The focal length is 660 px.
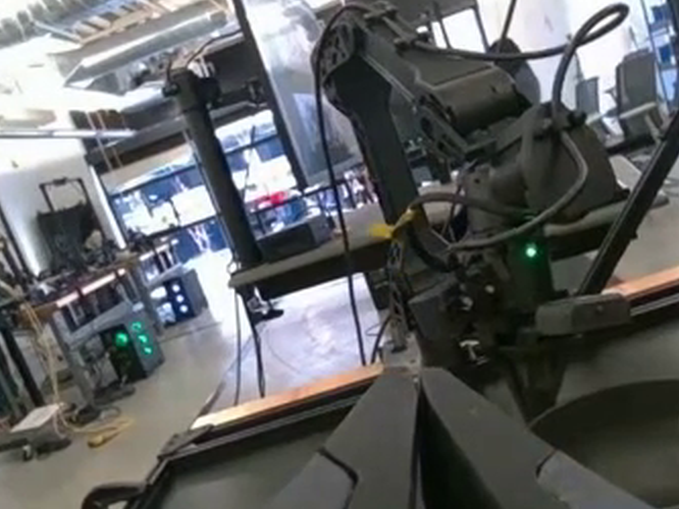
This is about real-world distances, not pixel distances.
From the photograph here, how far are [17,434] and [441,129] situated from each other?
4.29 metres

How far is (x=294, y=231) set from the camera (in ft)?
4.15

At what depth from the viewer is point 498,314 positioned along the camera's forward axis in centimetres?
50.1

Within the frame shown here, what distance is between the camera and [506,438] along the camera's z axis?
7.6cm

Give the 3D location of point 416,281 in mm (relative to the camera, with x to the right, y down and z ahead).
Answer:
(85, 31, 722)

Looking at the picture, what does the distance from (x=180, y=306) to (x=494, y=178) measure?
17.851 ft

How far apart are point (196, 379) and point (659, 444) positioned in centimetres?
416.8

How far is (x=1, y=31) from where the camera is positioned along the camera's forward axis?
4226mm

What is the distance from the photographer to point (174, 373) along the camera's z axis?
472.7cm

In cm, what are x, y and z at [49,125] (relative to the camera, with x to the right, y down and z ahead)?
(-234.8, -104.5, 546.2)

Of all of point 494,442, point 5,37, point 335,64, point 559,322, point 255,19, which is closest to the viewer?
point 494,442

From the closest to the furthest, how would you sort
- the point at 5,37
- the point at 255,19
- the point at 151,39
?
1. the point at 255,19
2. the point at 5,37
3. the point at 151,39

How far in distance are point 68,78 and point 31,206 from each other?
106.2cm

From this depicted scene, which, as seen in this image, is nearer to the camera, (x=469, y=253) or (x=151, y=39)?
(x=469, y=253)

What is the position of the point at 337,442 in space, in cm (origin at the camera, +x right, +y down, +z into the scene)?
(0.0, 2.2, 7.6)

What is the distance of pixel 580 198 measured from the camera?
427 millimetres

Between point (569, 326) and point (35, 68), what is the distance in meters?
5.56

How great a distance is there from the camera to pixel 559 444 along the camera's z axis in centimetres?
43.2

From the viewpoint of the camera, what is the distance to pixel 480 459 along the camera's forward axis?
7.1 cm

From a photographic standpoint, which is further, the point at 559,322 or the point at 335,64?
the point at 335,64

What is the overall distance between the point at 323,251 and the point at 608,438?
0.82 metres

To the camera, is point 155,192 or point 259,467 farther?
point 155,192

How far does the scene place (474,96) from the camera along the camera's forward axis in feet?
1.62
